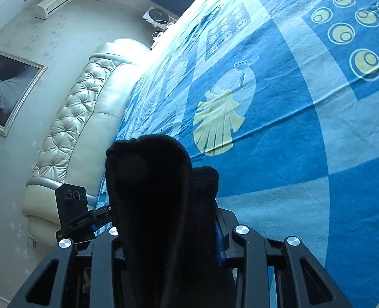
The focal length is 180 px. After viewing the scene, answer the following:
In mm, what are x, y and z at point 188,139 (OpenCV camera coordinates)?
(-1, -23, 286)

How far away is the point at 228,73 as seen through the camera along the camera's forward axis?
0.831ft

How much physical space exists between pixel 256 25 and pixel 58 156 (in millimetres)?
1310

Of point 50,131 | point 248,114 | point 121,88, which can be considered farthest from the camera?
point 121,88

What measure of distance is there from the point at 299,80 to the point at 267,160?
8.8 cm

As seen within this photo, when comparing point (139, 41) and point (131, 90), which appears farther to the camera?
point (139, 41)

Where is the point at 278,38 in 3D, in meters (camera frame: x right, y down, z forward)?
(0.122, -0.152, 0.173)

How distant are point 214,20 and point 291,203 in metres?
0.529

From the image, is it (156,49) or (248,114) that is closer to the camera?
(248,114)

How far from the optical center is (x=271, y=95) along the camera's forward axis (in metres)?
0.166

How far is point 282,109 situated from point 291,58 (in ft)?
0.225

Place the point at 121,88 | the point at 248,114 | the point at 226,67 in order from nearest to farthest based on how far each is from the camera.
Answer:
the point at 248,114, the point at 226,67, the point at 121,88

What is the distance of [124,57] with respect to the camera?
142.1 cm

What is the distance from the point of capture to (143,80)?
1199 millimetres

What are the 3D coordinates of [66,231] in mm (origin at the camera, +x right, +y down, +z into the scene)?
(-219, 140, 235)

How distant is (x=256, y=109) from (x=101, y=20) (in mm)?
2789

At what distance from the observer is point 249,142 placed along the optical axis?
0.174m

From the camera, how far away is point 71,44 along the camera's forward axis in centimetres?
143.8

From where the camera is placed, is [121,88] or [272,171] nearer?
[272,171]

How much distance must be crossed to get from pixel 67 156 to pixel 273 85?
1272 millimetres

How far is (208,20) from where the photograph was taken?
1.479 ft

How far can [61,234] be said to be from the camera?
24.2cm

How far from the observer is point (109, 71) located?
135.8cm
